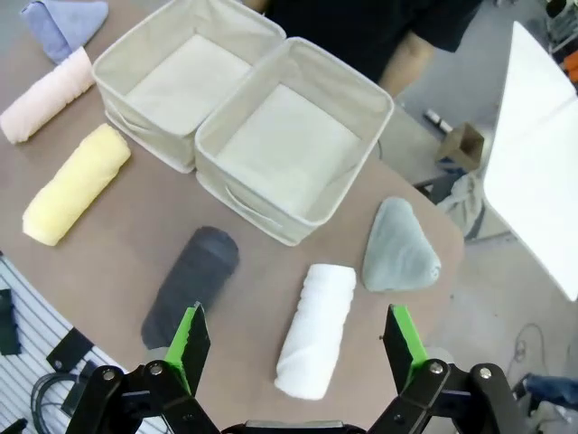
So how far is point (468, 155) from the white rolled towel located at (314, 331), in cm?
~158.8 cm
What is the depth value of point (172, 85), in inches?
~22.7 in
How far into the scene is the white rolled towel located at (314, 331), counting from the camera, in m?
~0.471 m
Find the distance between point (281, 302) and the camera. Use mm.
~543 mm
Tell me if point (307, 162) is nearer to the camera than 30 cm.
nope
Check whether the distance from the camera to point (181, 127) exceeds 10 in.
yep
